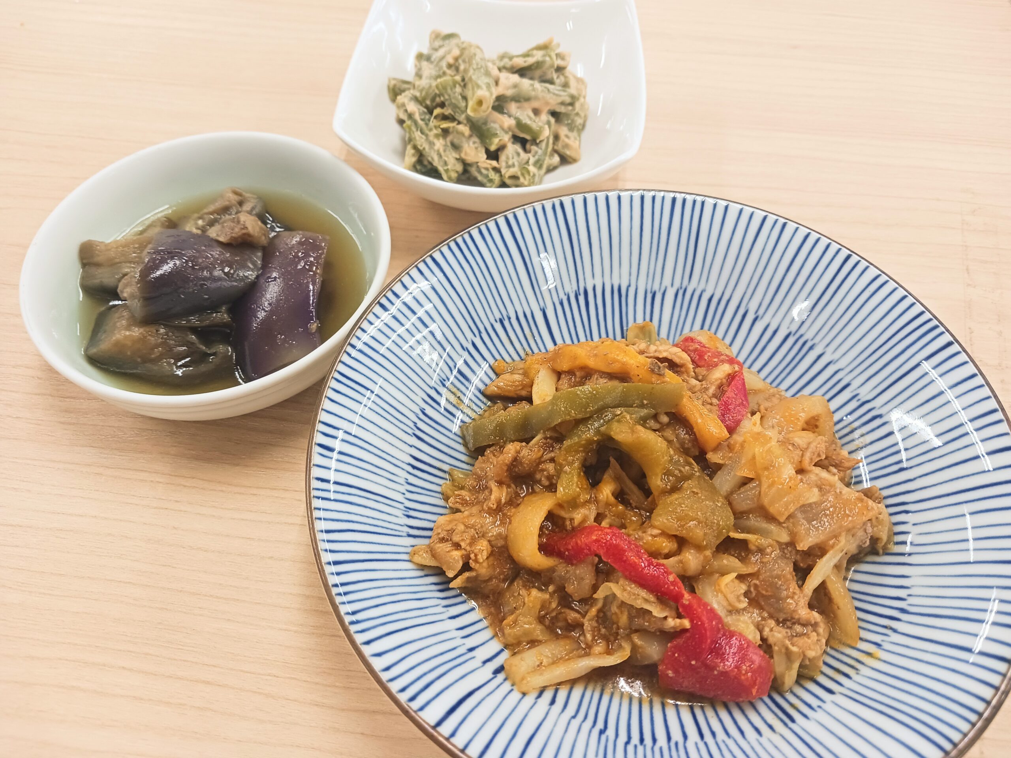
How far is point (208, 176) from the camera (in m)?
0.279
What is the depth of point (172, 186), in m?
0.279
